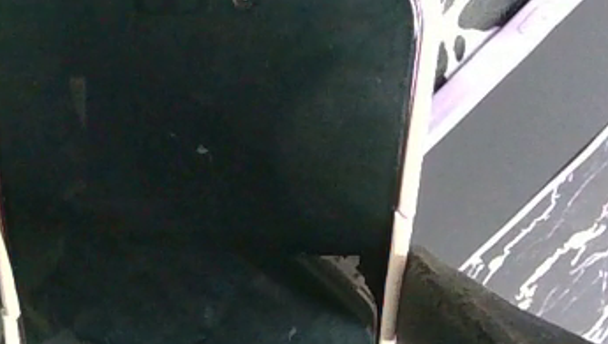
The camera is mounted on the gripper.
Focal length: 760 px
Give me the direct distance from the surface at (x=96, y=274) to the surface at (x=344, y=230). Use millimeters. 45
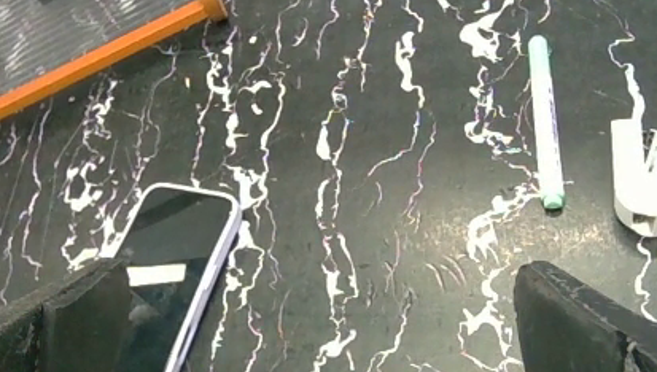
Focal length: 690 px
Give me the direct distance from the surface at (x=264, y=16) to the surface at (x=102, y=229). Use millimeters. 203
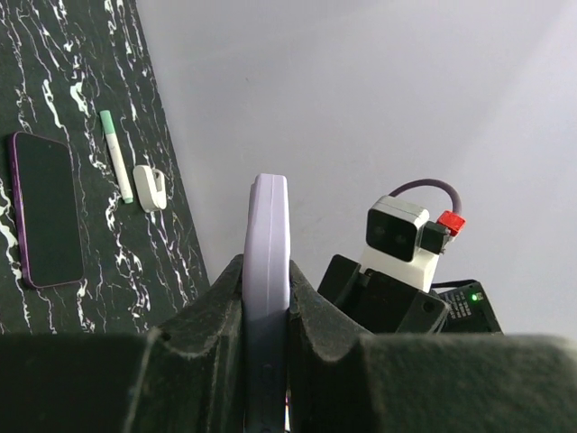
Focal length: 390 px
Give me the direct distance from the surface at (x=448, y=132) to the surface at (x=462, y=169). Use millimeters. 68
